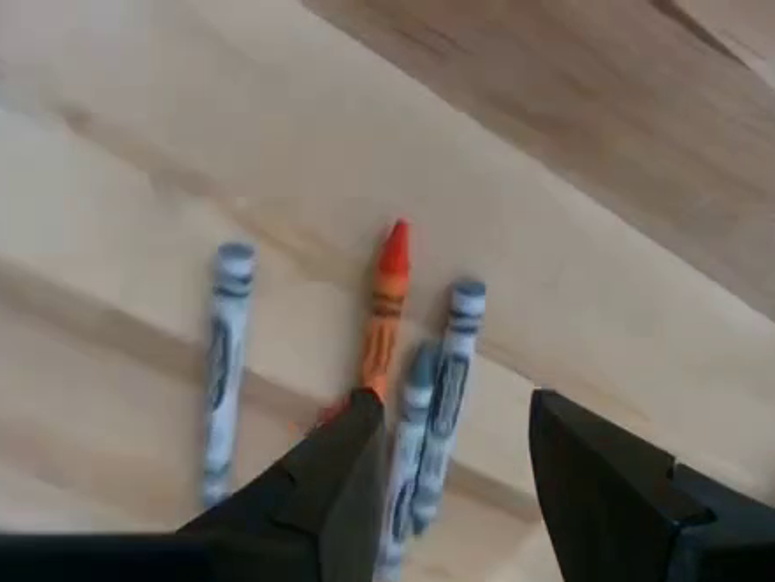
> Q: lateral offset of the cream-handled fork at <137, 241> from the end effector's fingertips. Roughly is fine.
not in the image
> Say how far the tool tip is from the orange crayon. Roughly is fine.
47 millimetres
